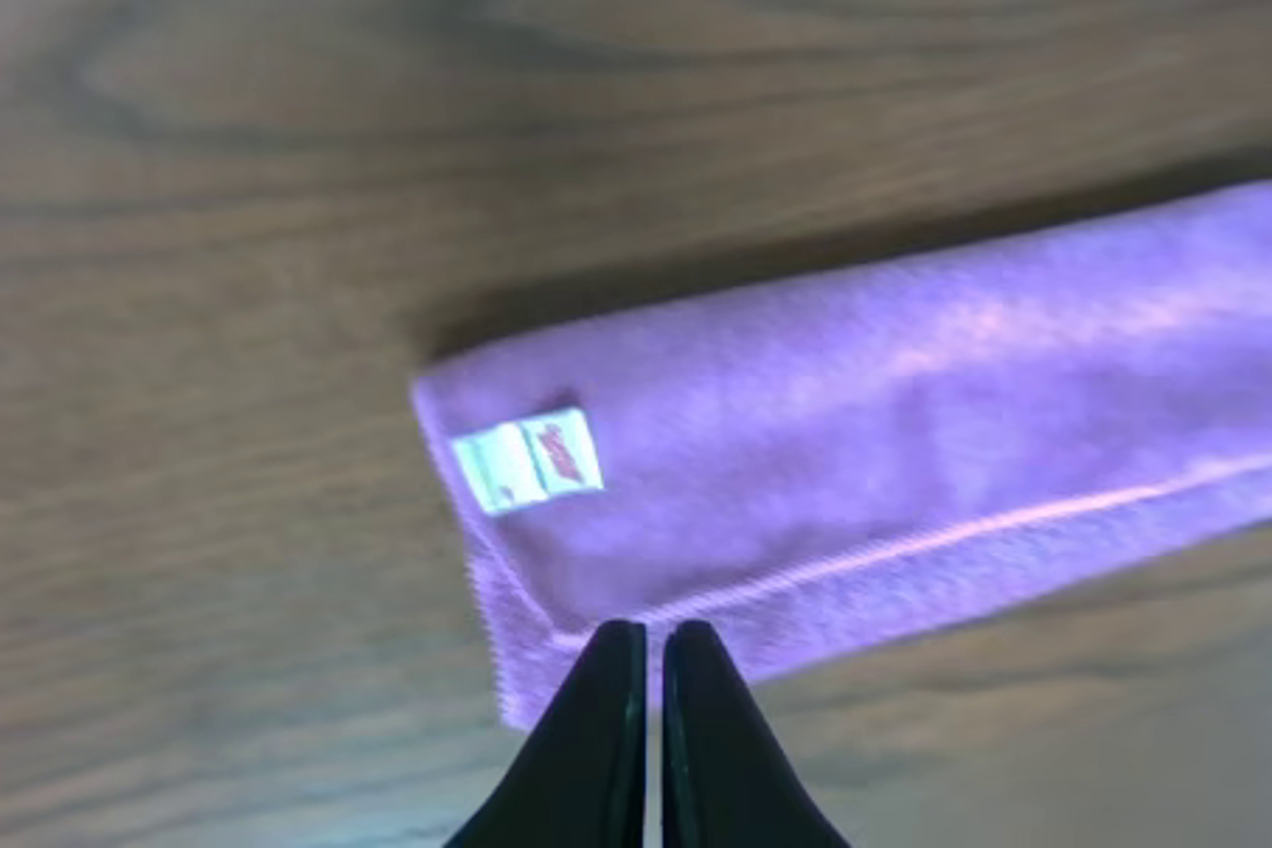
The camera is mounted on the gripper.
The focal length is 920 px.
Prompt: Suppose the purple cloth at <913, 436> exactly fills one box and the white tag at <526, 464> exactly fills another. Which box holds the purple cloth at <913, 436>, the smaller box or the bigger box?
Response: the bigger box

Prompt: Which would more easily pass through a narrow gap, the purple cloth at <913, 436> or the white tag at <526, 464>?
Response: the white tag

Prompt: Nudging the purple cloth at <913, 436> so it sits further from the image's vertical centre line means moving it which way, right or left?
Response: right

